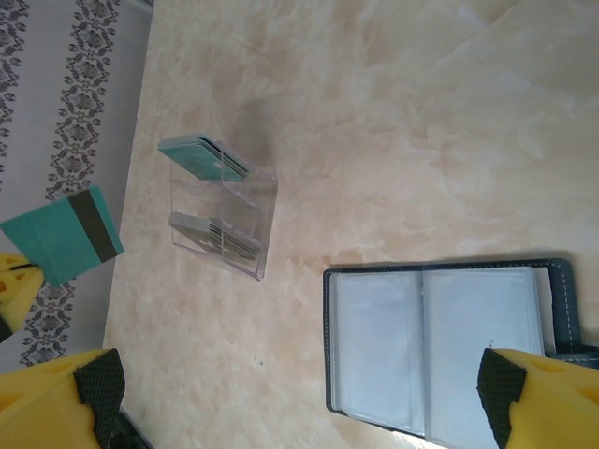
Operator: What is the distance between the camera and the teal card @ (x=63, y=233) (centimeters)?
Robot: The depth is 23.5 centimeters.
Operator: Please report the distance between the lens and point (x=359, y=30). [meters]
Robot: 0.294 meters or so.
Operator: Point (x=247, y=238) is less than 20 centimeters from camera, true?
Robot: no
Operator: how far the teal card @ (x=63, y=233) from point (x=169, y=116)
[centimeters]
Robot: Looks like 36.1 centimeters.
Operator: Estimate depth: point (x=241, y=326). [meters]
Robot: It's 0.363 meters away.
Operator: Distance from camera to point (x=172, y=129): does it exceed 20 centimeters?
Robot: yes
